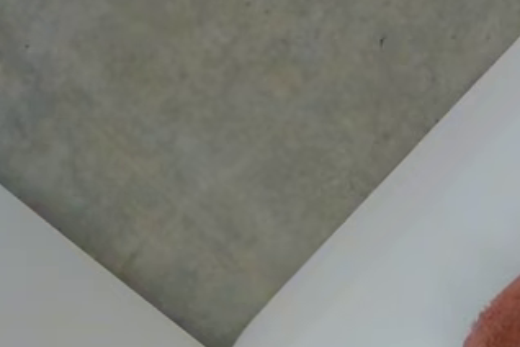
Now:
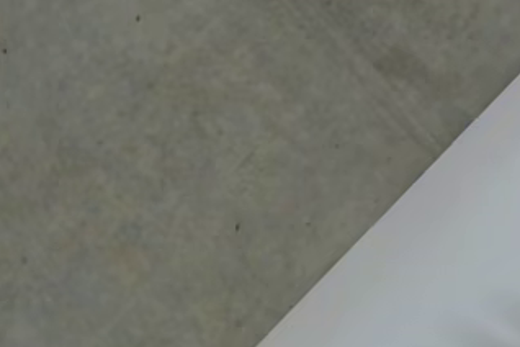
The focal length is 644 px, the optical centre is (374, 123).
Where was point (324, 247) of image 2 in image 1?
[469, 61]
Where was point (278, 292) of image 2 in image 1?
[425, 106]
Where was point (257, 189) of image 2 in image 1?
[400, 1]
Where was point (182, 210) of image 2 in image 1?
[327, 24]
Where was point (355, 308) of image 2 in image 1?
[517, 103]
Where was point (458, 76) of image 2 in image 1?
out of view
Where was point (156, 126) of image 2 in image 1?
out of view
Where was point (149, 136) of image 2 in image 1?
out of view
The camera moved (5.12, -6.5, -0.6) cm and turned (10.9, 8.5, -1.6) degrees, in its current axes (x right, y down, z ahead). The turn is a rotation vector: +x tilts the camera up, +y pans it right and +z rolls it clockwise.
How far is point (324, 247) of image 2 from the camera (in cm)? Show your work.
Same point in image 1: (469, 61)
Lens distortion: small
With the camera's turn undone = (469, 61) rotated by (-10.9, -8.5, 1.6) degrees = (372, 185)
Shift in y = 185 − 247 = -62 px
Pixels from centre = 185 − 123 = 62 px
Depth = (focal length × move down − pixels from centre × move ahead) / shift = (644 × (-6.5) − 62 × (-0.6)) / (-62) = (-4186 − (-37.2)) / (-62) = -4148.8 / (-62) = 66.9 cm
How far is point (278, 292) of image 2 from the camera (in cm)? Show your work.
Same point in image 1: (425, 106)
Lens distortion: small
With the camera's turn undone = (425, 106) rotated by (-10.9, -8.5, 1.6) degrees = (328, 230)
Shift in y = 230 − 292 = -62 px
Pixels from centre = 230 − 123 = 107 px
Depth = (focal length × move down − pixels from centre × move ahead) / shift = (644 × (-6.5) − 107 × (-0.6)) / (-62) = (-4186 − (-64.2)) / (-62) = -4121.8 / (-62) = 66.5 cm
